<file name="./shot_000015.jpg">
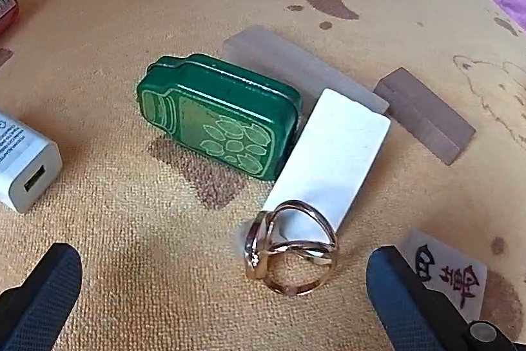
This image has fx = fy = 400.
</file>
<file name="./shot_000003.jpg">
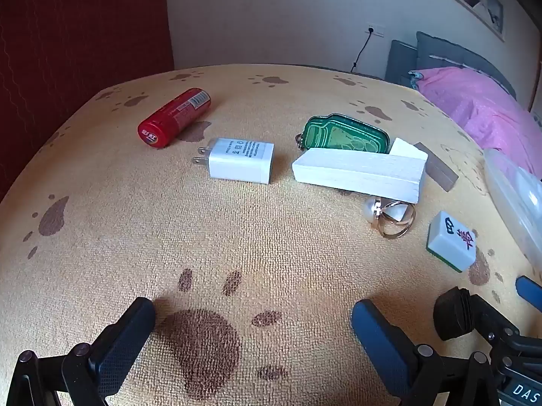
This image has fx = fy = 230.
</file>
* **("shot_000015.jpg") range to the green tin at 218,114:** 14.7 centimeters
